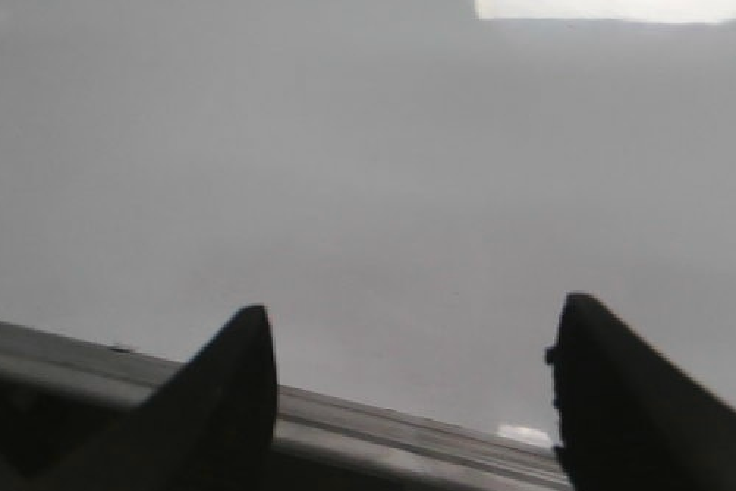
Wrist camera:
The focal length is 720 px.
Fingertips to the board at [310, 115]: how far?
187 mm
